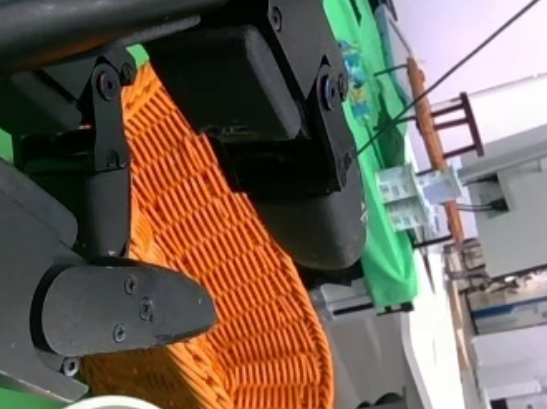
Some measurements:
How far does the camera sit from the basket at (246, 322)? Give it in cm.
52 cm
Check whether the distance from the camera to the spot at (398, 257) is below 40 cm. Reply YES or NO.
NO
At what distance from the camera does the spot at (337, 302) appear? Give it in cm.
110 cm
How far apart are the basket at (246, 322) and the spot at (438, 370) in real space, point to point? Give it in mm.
999 mm
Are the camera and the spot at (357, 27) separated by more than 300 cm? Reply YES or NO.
NO
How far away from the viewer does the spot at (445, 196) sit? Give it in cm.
102 cm
